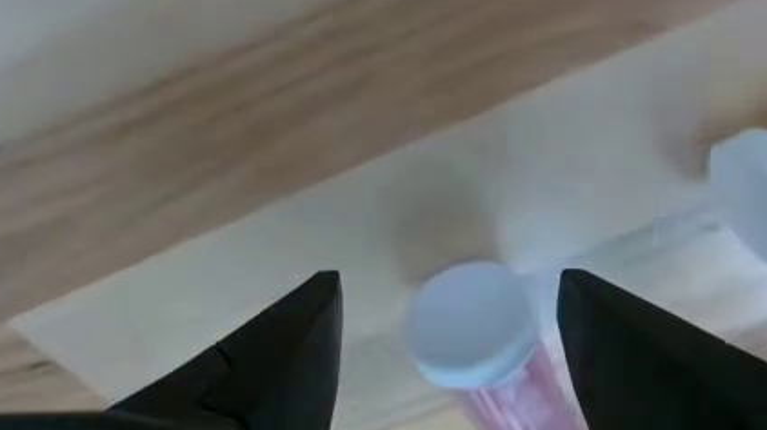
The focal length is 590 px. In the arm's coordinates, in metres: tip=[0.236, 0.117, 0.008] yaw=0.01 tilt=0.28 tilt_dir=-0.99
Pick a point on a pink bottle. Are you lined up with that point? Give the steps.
Pink bottle: pixel (473, 332)
Where the gripper would land: (432, 242)
Error right in the picture: about 0.005 m
Error up in the picture: about -0.010 m
Picture right, in the arm's axes = (cos(yaw), sin(yaw)) = (cos(0.01), sin(0.01)) = (1.000, 0.010)
Picture up, in the arm's axes = (-sin(yaw), cos(yaw)) = (-0.010, 1.000)
Move = error right * picture right + error up * picture up = 0.005 * (1.000, 0.010) + (-0.010) * (-0.010, 1.000) = (0.005, -0.010) m
New position = tip + move = (0.236, 0.117) + (0.005, -0.010) = (0.241, 0.107) m
Distance to move = sqrt(0.005^2 + (-0.010)^2) = 0.011 m
Lined up (within 0.02 m)? 0.011 < 0.02, so yes
